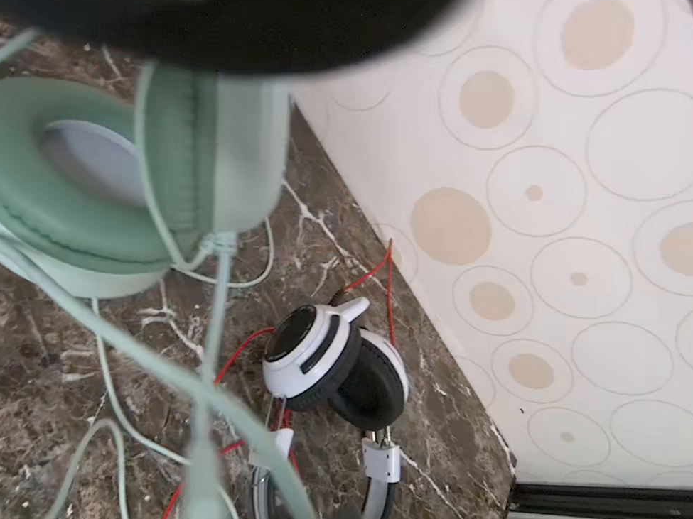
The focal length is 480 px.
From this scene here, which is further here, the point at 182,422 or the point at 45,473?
the point at 182,422

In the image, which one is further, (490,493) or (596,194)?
(490,493)

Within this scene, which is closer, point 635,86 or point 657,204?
point 635,86

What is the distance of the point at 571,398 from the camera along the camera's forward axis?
0.666 m

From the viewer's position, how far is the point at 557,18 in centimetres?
45.8

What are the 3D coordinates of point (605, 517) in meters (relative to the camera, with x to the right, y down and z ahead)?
(0.360, 0.338, 0.694)

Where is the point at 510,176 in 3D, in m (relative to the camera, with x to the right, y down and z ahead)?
(0.184, -0.088, 0.555)

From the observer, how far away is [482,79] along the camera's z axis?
51.6 centimetres

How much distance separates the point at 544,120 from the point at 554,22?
88 millimetres

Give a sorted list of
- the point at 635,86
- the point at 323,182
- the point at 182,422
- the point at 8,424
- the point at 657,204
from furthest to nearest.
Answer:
the point at 323,182, the point at 657,204, the point at 635,86, the point at 182,422, the point at 8,424

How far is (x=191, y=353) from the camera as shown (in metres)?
0.428

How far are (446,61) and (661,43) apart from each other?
18.9 centimetres

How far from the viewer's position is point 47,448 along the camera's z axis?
0.330 metres

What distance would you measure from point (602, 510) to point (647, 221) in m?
0.410

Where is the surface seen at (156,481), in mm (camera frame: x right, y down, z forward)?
(-154, 168, 377)

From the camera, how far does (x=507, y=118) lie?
525 mm

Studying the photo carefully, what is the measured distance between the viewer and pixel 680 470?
2.095 ft

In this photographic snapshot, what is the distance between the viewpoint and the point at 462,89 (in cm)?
53.2

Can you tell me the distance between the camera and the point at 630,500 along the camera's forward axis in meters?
0.677

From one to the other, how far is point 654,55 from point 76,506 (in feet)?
1.908

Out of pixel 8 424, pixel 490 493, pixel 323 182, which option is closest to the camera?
pixel 8 424

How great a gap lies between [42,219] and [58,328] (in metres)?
0.214

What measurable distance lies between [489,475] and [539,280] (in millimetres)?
286
